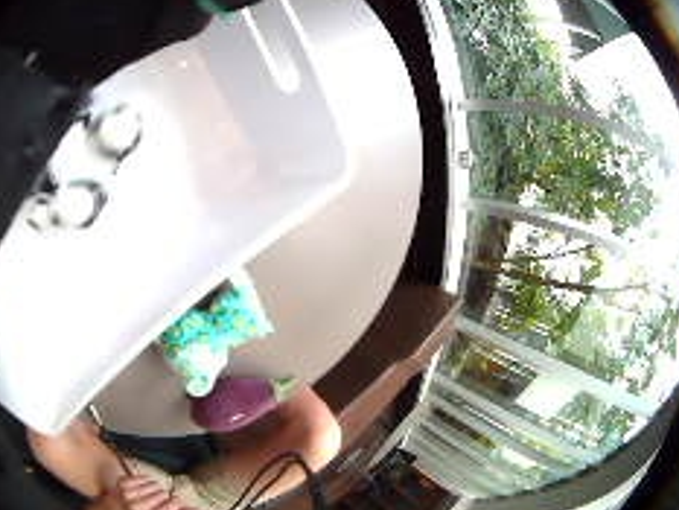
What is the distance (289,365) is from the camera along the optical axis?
16.07 inches

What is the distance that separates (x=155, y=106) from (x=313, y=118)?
16.7 cm

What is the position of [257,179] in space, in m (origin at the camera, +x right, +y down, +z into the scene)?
(-0.084, -0.080, 0.212)

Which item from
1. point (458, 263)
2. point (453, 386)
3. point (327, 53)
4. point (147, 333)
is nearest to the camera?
point (147, 333)

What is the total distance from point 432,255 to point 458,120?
88.4 centimetres

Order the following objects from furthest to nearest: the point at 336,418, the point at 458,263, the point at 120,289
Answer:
the point at 458,263 > the point at 336,418 > the point at 120,289

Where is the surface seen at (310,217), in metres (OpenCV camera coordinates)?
(-0.044, -0.059, 0.335)

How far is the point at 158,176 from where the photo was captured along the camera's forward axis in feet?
0.54

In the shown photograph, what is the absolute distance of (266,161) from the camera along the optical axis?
214 mm

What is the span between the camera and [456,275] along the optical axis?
1.61m

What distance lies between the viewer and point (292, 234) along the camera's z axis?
0.32 metres

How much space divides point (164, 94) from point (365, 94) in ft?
1.06

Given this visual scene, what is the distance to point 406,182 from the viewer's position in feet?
1.62

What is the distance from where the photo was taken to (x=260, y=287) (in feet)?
1.02

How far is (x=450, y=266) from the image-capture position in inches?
56.67

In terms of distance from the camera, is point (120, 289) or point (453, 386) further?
point (453, 386)

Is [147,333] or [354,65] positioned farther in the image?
[354,65]

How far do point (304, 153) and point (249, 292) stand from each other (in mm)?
184

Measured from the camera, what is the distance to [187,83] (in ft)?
0.50

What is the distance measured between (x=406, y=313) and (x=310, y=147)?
1195 mm

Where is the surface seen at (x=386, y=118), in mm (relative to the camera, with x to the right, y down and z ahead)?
(100, -272, 392)

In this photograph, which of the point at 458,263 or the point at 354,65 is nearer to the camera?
the point at 354,65

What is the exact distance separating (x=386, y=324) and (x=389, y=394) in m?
0.39
